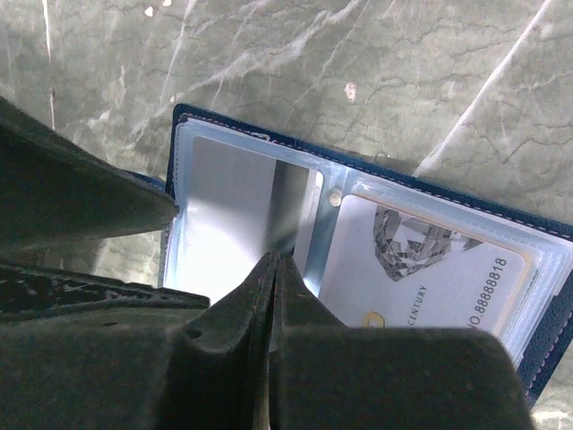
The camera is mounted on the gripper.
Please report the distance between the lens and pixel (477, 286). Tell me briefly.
Looks like 11.0 cm.
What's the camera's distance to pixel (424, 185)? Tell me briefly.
Approximately 12.1 cm.
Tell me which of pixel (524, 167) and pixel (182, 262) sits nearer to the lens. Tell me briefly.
Closer: pixel (524, 167)
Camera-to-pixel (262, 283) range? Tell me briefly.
I'd estimate 10.9 cm.
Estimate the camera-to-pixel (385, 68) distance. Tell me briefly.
12.0 cm.
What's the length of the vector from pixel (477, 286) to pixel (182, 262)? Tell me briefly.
Approximately 12.0 cm.
